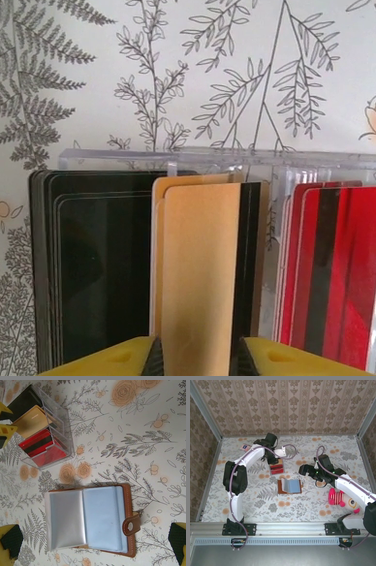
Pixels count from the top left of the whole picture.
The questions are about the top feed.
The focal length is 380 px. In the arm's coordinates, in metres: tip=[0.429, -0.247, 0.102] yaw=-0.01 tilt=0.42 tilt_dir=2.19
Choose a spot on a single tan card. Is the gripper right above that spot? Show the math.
Single tan card: pixel (195, 275)
Going straight down, the gripper lands at: (225, 307)
Gap right in the image ~ -0.007 m
Gap up in the image ~ 0.014 m
Image right, in the arm's axes = (cos(yaw), sin(yaw)) = (cos(-0.01), sin(-0.01)) = (1.000, -0.010)
Image up, in the arm's axes = (-sin(yaw), cos(yaw)) = (0.010, 1.000)
Move = gap right * image right + gap up * image up = -0.007 * (1.000, -0.010) + 0.014 * (0.010, 1.000) = (-0.007, 0.014) m
New position = tip + move = (0.429, -0.247) + (-0.007, 0.014) = (0.422, -0.233) m
Length of the move = sqrt((-0.007)**2 + 0.014**2) = 0.016 m
Lined up (within 0.02 m)? 0.016 < 0.02, so yes
